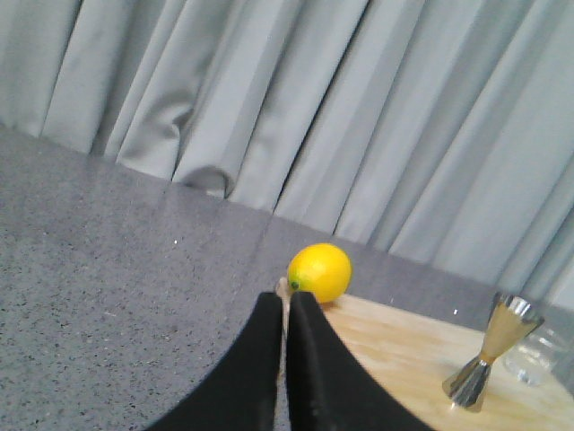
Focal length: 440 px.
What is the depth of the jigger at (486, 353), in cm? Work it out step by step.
True size ≈ 12.2 cm
Endpoints: (453, 401), (525, 300)
Apparent size = sqrt((525 - 453)^2 + (401 - 300)^2) = 124 px
Distance from the camera = focal length * true size / apparent size = 440 * 12.2 / 124 = 43.3 cm
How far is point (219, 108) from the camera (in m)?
0.687
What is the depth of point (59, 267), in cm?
42.0
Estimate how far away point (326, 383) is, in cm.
7.4
